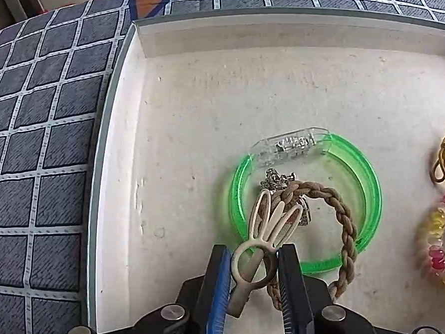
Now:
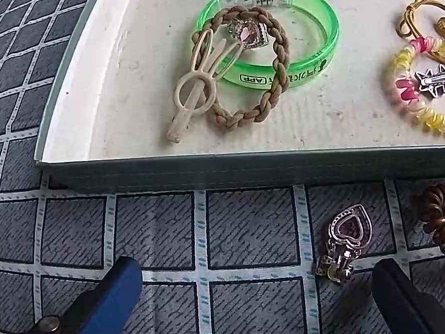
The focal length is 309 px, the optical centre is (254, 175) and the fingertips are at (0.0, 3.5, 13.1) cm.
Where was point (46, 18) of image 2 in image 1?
[38, 128]
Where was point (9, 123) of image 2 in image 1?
[25, 276]
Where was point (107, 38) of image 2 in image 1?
[123, 190]
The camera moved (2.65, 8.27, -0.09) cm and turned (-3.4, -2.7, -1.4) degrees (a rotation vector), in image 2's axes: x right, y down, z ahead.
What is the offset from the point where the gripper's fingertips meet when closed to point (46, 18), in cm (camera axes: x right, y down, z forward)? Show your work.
Match in image 1: (38, 128)
Lens distortion: too large to triangulate
Depth ≈ 19.1 cm
Right of the camera ≈ -17.6 cm
Down from the camera ≈ -13.2 cm
From the fingertips = (right, down, depth) − fingertips = (-17.6, -13.2, 19.1) − (0.0, 3.5, 13.1) = (-17.6, -16.7, 6.0) cm
Would the fingertips close on that exact spot? no
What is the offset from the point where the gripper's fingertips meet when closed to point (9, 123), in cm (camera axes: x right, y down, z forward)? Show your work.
Match in image 1: (25, 276)
Lens distortion: too large to triangulate
Depth ≈ 15.1 cm
Right of the camera ≈ -15.9 cm
Down from the camera ≈ -3.3 cm
From the fingertips = (right, down, depth) − fingertips = (-15.9, -3.3, 15.1) − (0.0, 3.5, 13.1) = (-15.9, -6.8, 2.0) cm
Would the fingertips close on that exact spot? no
